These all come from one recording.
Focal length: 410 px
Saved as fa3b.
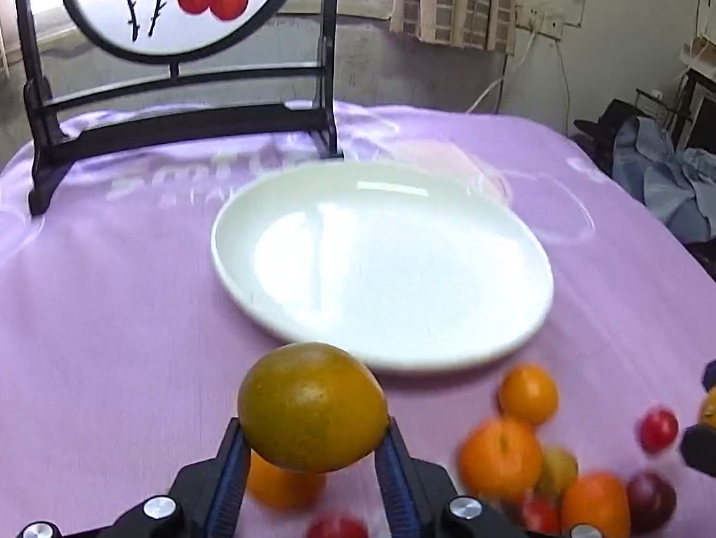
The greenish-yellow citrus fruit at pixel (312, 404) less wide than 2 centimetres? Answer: Nope.
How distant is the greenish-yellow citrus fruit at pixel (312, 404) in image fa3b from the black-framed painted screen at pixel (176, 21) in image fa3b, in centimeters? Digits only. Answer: 43.6
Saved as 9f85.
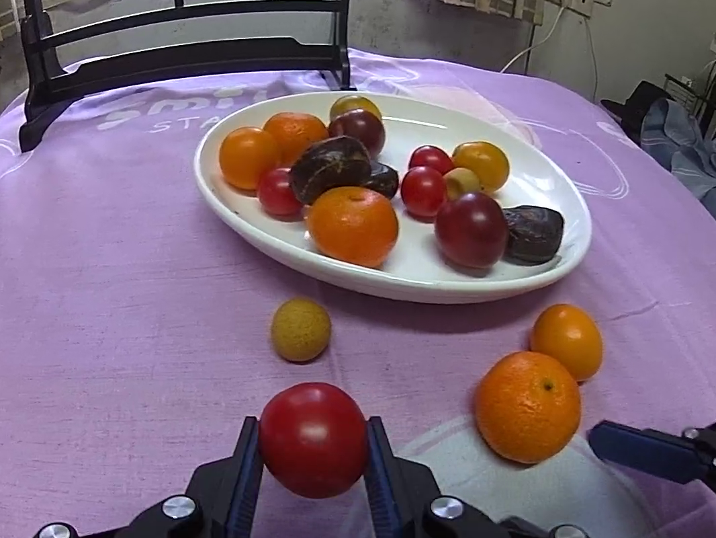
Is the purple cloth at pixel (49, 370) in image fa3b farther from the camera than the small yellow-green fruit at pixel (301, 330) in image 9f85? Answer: Yep.
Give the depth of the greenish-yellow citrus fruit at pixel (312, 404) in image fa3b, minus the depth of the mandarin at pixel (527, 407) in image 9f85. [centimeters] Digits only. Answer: -3.1
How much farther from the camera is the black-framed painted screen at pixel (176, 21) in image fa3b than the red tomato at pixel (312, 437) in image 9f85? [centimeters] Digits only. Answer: 22.8
